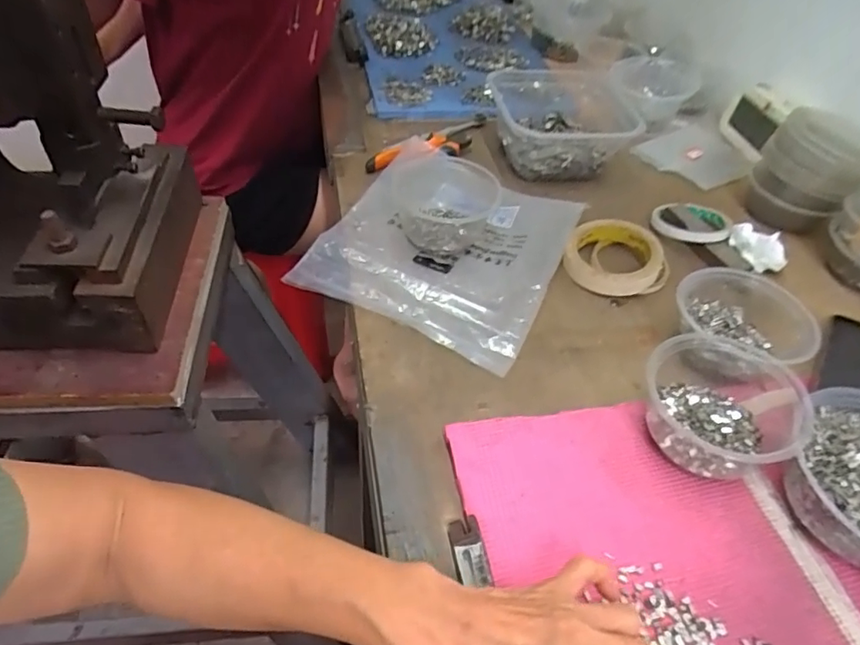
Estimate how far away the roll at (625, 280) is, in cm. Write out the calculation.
Edge pixels: (562, 258), (665, 258)
Actual span ≈ 11.0 cm
Apparent span = 665 - 562 = 103 px
Focal length ≈ 550 px
Distance from the camera = focal length × actual span / apparent span = 550 × 11.0 / 103 = 58.7 cm
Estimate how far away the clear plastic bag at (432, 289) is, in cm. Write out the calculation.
Edge pixels: (321, 235), (531, 328)
Actual span ≈ 24.3 cm
Apparent span = √((531 - 321)² + (328 - 235)²) = 230 px
Distance from the camera = focal length × actual span / apparent span = 550 × 24.3 / 230 = 58.1 cm
